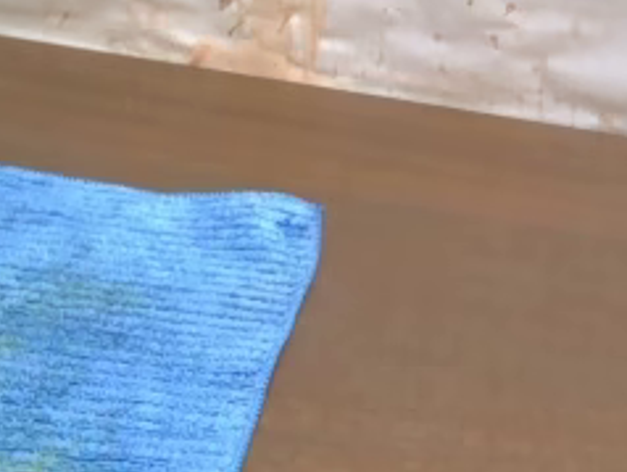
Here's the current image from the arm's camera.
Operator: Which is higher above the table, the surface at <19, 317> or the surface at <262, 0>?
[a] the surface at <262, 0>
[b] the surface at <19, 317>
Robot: [a] the surface at <262, 0>
